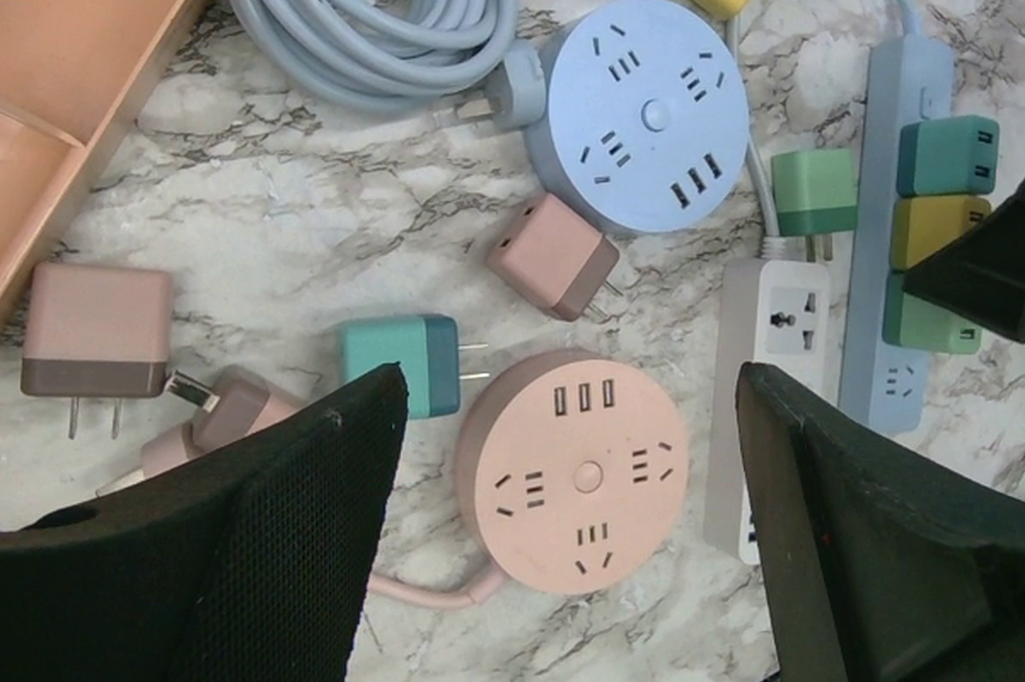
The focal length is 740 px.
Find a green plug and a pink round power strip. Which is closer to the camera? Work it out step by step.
Green plug: at (814, 174), depth ≈ 39.1 cm
Pink round power strip: at (572, 474), depth ≈ 33.0 cm
Compare the depths: 33.0 < 39.1
Closer: pink round power strip
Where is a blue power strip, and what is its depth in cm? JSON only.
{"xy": [909, 74], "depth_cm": 42.0}
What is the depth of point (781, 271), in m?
0.370
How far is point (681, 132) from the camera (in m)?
0.348
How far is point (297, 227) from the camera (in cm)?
29.9
